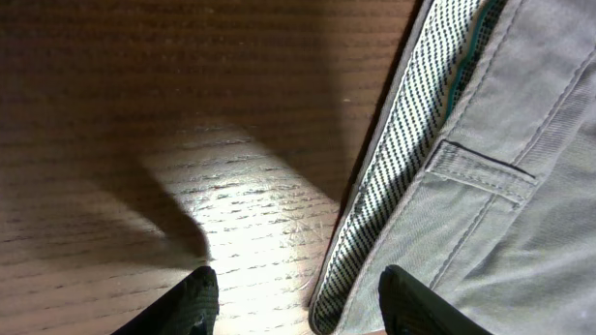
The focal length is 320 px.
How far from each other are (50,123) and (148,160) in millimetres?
22

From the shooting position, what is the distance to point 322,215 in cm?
10.8

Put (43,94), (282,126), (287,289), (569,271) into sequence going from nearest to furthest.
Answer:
1. (43,94)
2. (282,126)
3. (287,289)
4. (569,271)

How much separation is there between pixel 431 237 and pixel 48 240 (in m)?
0.125

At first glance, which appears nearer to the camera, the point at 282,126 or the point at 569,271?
the point at 282,126

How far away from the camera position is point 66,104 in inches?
2.73

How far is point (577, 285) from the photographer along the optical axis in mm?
162

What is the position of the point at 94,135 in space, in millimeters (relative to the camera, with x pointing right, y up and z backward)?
(-48, 8, -74)

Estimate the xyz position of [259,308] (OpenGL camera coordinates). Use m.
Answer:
(-0.014, -0.053, -0.117)

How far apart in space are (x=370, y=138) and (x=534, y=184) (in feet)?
0.270

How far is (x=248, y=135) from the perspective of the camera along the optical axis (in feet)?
0.285

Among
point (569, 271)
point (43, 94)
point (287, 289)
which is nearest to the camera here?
point (43, 94)

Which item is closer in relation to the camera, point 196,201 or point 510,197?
point 196,201

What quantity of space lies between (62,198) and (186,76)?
0.142 feet

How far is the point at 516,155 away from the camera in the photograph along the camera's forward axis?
12.0cm

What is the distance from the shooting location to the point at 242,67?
0.258 ft

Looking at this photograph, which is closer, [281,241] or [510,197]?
[281,241]

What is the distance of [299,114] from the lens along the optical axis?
0.089 meters

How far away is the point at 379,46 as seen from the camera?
8.9 cm

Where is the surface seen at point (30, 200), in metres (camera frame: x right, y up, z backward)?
(-0.065, -0.008, -0.075)

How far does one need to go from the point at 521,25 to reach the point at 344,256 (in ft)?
0.319

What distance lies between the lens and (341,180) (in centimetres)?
10.4
